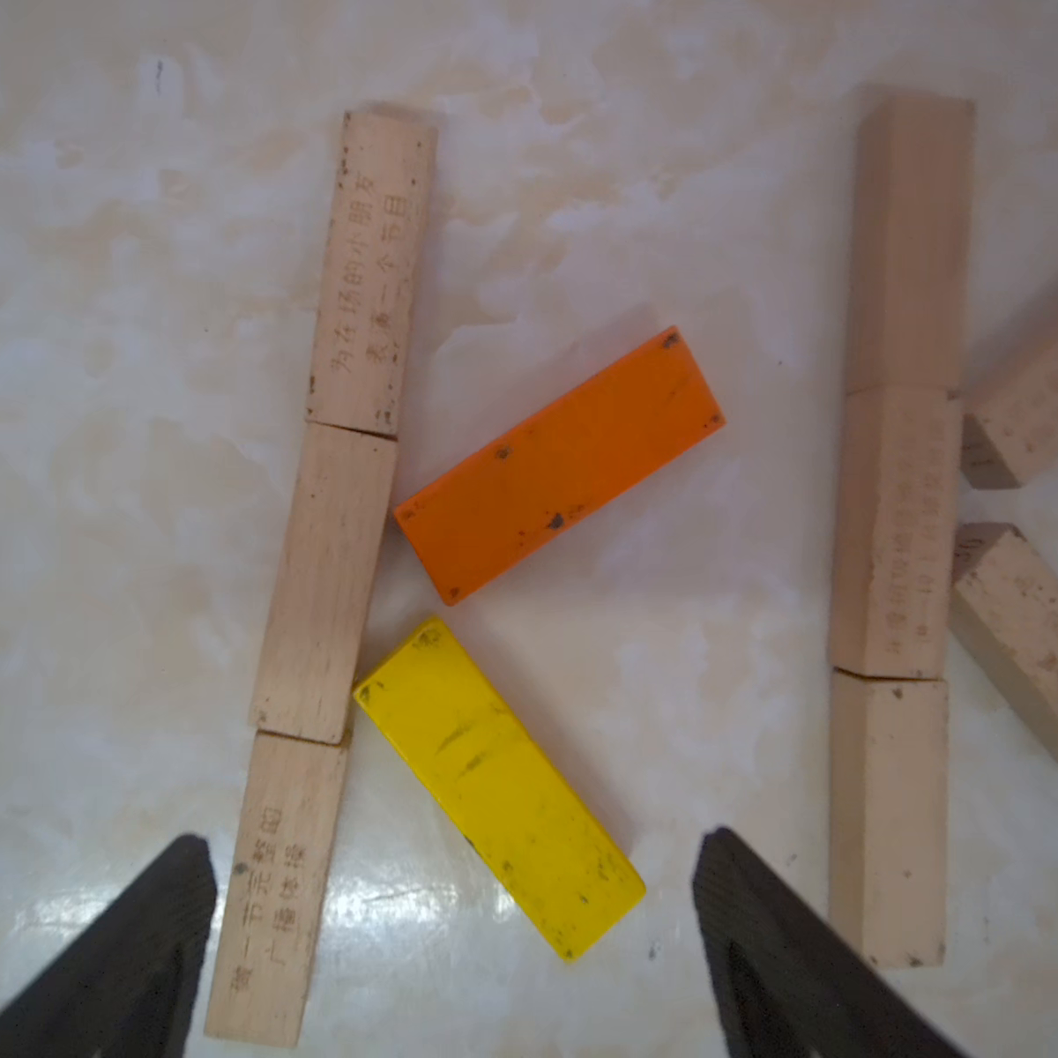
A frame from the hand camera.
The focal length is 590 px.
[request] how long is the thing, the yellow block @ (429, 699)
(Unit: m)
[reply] 0.091
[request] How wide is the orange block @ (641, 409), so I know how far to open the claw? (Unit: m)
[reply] 0.028
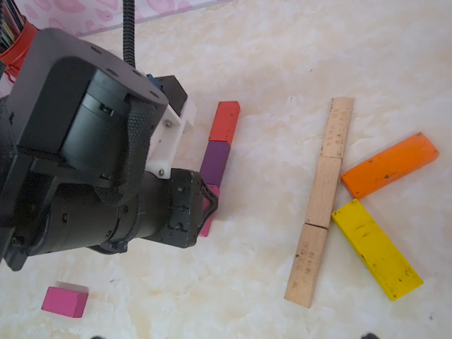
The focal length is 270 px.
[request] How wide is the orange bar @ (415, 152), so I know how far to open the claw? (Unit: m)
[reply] 0.031
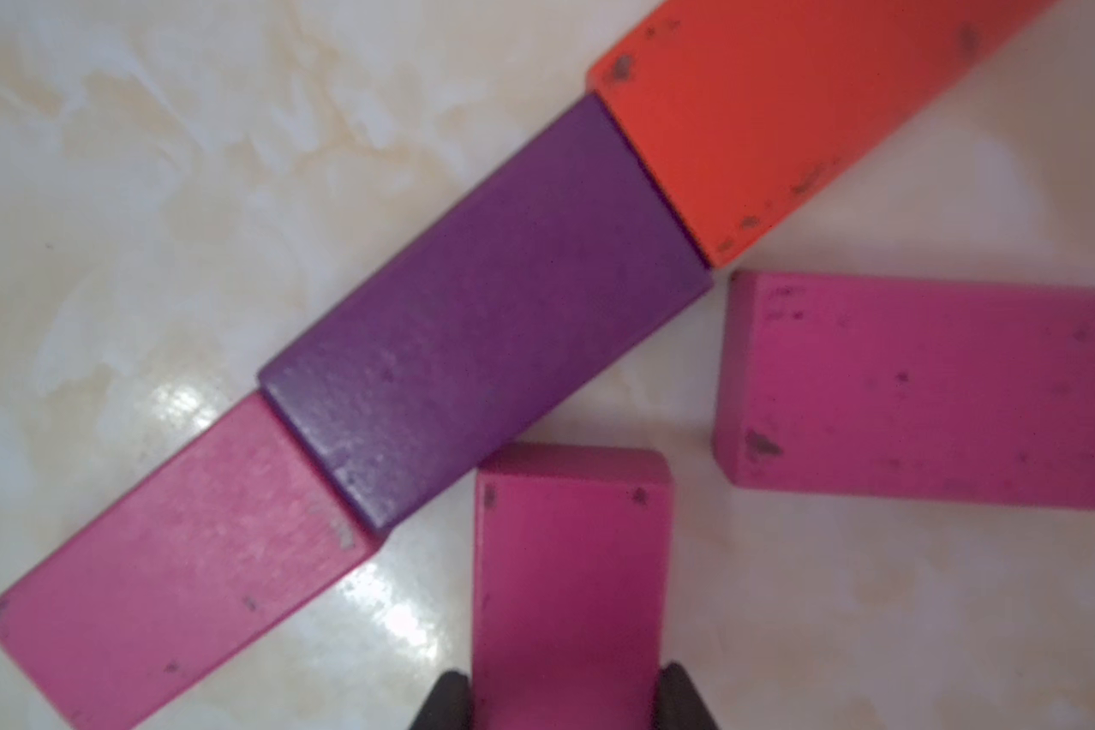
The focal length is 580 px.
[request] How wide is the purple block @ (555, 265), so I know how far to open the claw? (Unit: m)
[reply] 0.028
